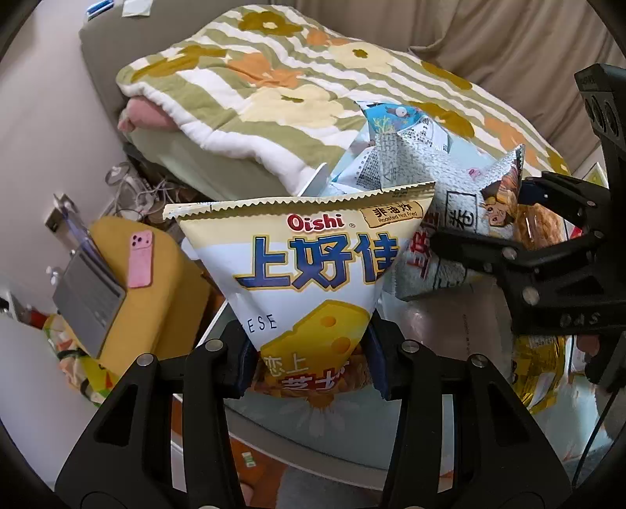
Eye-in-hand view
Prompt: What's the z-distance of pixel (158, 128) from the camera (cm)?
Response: 53.0 centimeters

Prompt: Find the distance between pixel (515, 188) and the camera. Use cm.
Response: 10.6 centimeters

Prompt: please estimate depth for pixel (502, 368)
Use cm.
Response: 13.2 centimeters

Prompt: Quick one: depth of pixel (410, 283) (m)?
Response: 0.137 meters

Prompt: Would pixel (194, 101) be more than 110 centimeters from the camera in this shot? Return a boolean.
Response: False

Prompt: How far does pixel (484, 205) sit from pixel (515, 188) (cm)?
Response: 3.5 centimeters

